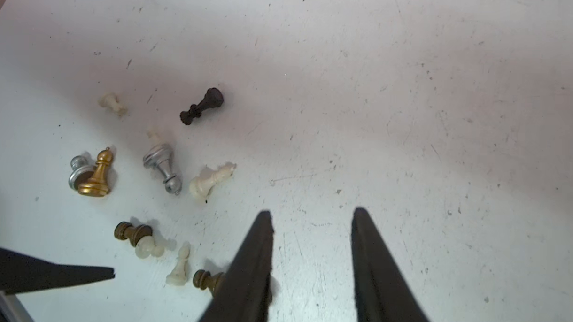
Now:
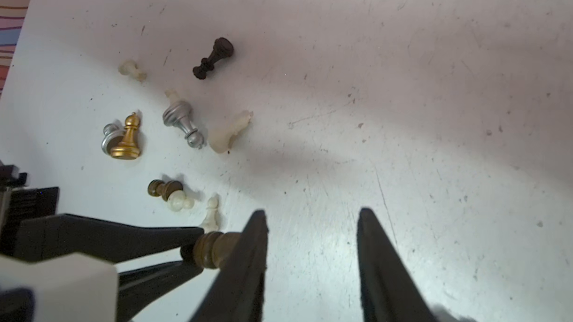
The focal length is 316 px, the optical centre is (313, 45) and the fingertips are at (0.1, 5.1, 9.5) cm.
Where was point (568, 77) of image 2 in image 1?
[515, 172]
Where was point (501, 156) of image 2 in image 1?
[459, 234]
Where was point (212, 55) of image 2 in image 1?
[201, 103]
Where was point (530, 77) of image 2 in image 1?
[485, 167]
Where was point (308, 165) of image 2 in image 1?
[286, 224]
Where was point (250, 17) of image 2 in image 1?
[243, 71]
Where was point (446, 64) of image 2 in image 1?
[418, 146]
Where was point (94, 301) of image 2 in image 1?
out of view
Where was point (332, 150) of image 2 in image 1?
[310, 212]
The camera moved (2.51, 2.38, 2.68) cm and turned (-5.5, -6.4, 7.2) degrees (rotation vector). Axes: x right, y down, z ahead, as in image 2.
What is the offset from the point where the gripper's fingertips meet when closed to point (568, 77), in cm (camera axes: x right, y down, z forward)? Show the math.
Match in image 1: (515, 172)
Lens distortion: small, but non-square pixels can throw off triangulation
Estimated depth ≈ 16.6 cm
Right of the camera = (x − centre x) × depth / focal length = (568 − 313) × 16.6 / 316 = 13.4 cm
Down from the camera = (y − centre y) × depth / focal length = (77 − 45) × 16.6 / 316 = 1.7 cm
From the fingertips = (right, down, depth) − fingertips = (13.4, 1.7, 16.6) − (0.1, 5.1, 9.5) = (13.3, -3.4, 7.1) cm
Is that point where the fingertips would close? no
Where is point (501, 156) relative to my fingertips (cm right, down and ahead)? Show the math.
Match in image 1: (459, 234)
Lens distortion: small, but non-square pixels can throw off triangulation
Estimated depth ≈ 17.4 cm
Right of the camera ≈ 10.4 cm
Down from the camera ≈ 5.7 cm
From the fingertips = (right, down, depth) − fingertips = (10.4, 5.7, 17.4) − (0.1, 5.1, 9.5) = (10.3, 0.6, 7.9) cm
Is that point where the fingertips would close? no
